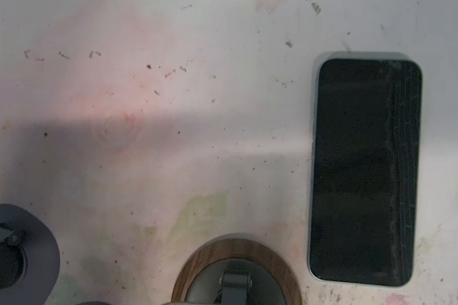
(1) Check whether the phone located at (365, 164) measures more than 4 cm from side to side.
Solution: Yes
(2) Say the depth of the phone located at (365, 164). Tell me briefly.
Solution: Approximately 21.8 cm.
